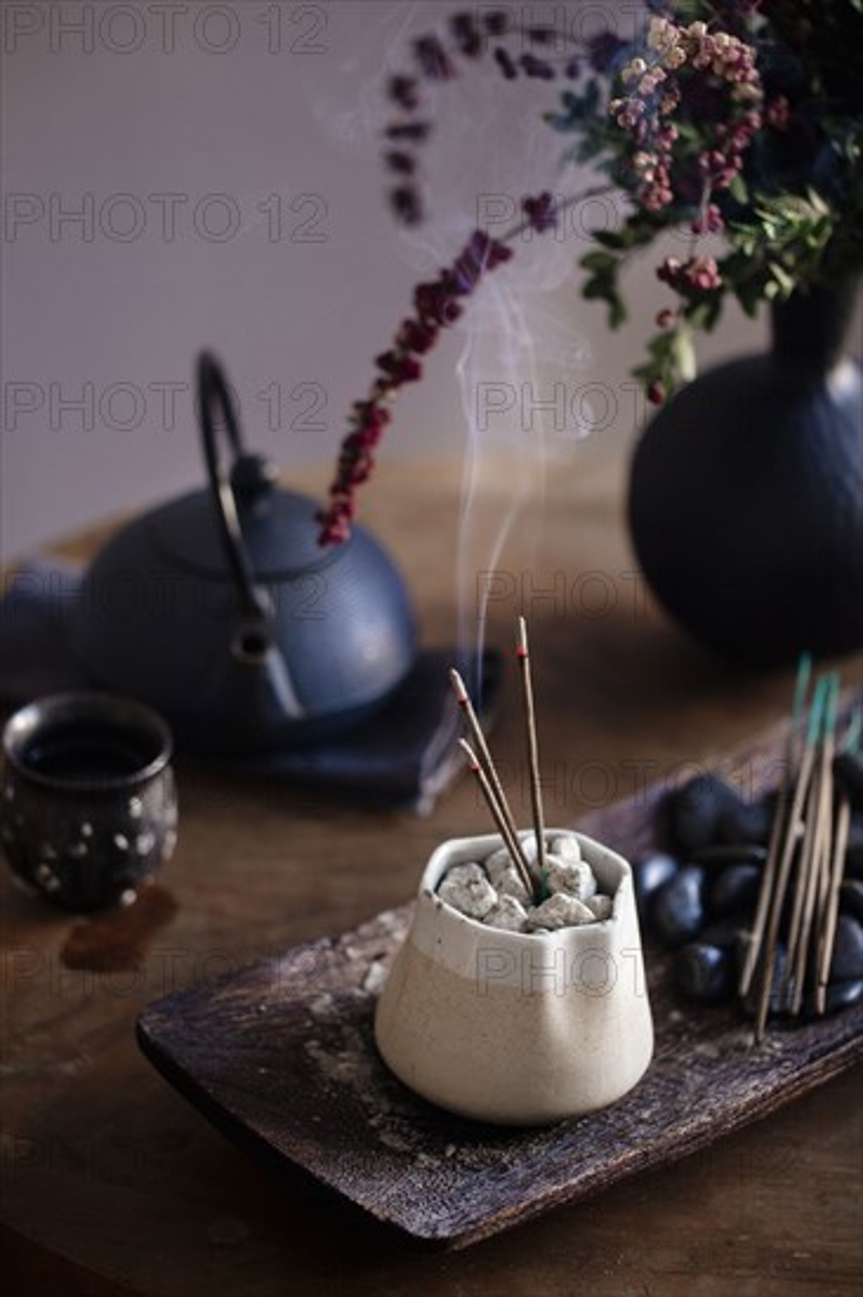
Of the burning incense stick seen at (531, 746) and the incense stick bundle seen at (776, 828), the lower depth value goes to the burning incense stick.
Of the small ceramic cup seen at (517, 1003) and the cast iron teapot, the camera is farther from the cast iron teapot.
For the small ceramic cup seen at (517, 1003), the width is 8.6 cm.
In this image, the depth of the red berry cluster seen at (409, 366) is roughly 102.0 cm.
